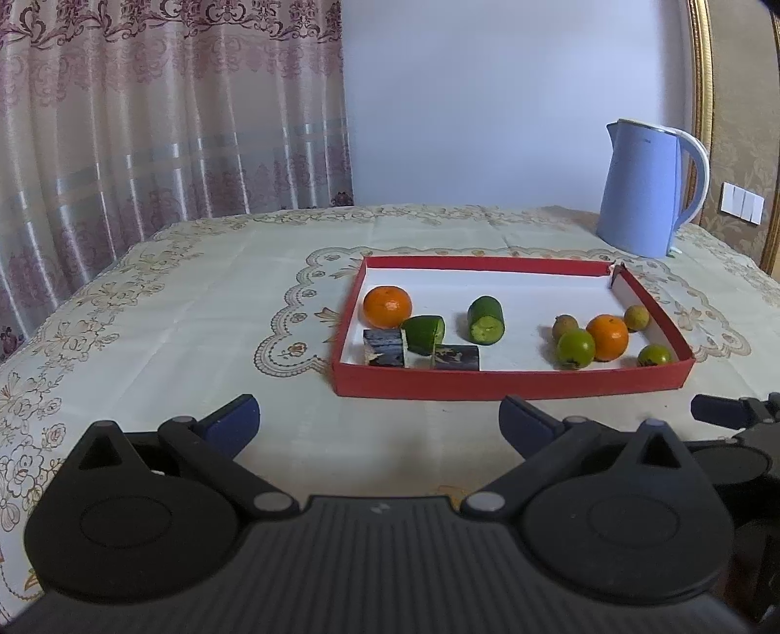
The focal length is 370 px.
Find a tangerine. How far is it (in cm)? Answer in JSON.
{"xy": [385, 305], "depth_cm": 32.6}
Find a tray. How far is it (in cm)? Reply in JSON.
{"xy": [535, 289], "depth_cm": 39.2}
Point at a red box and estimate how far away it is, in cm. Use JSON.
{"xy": [353, 379], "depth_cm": 25.5}
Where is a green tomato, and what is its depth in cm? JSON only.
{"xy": [575, 348], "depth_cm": 26.5}
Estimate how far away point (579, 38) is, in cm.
74.8
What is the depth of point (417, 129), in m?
1.159
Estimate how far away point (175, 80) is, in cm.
65.7
